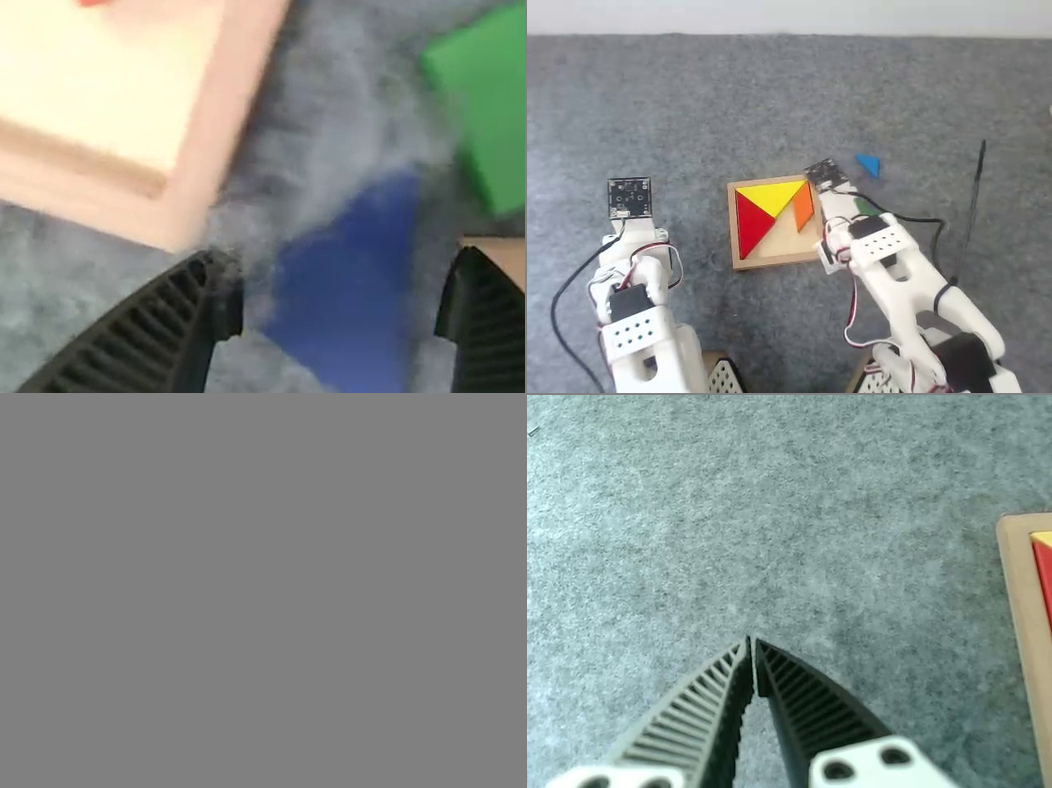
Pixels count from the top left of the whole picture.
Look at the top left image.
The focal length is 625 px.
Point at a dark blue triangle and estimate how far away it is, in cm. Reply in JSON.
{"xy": [351, 300], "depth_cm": 13.1}
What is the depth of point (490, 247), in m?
0.124
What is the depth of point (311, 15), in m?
0.119
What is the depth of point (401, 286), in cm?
12.9
